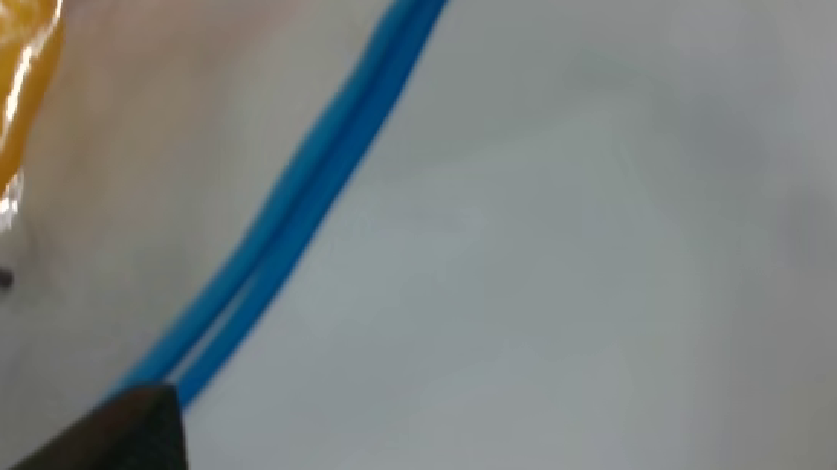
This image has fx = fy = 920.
**Question:** hand lined up w/ the strip @ x=333, y=153 to within 3 cm? Return JSON.
**Answer:** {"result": false}

